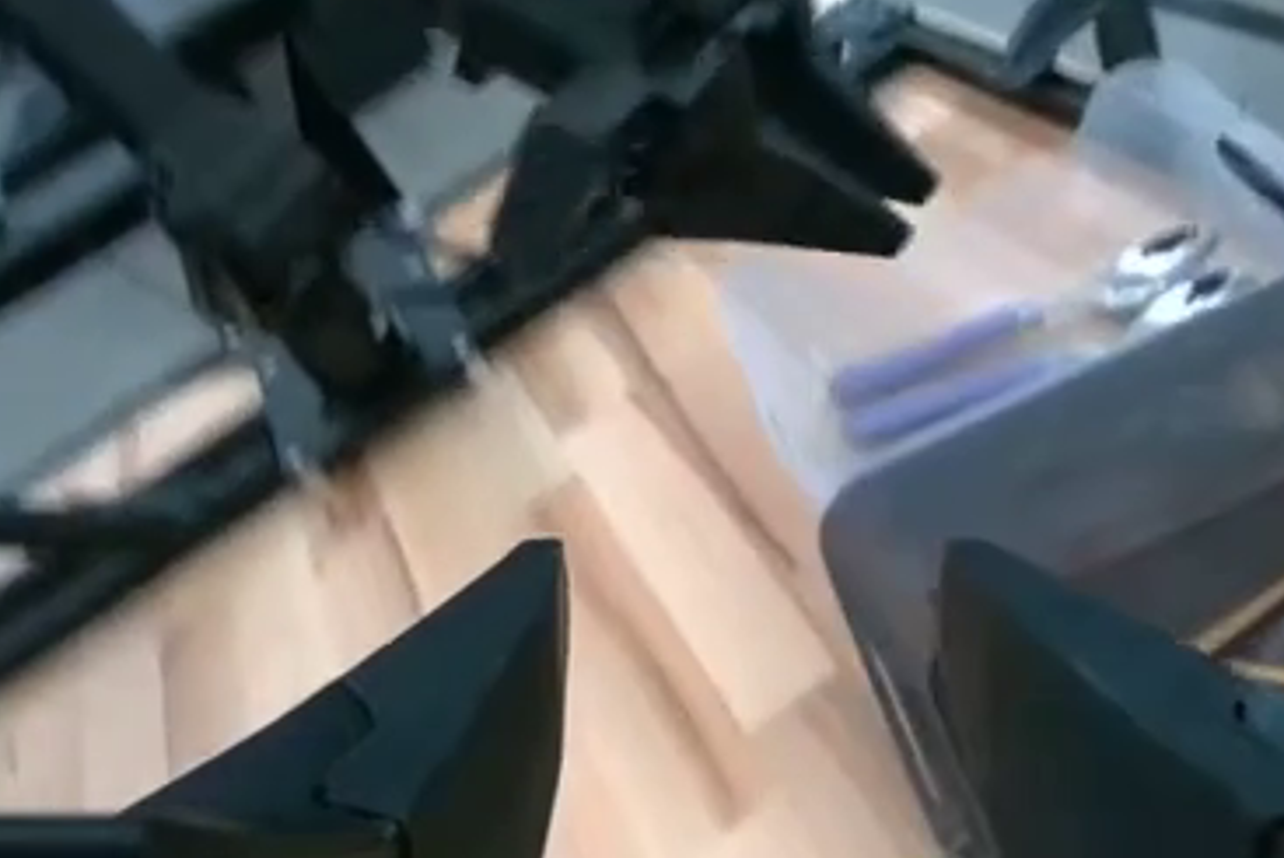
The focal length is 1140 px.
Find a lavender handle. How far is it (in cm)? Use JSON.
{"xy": [876, 376], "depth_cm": 49.6}
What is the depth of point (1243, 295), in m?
0.335
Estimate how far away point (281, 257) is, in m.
0.564
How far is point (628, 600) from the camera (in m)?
0.473
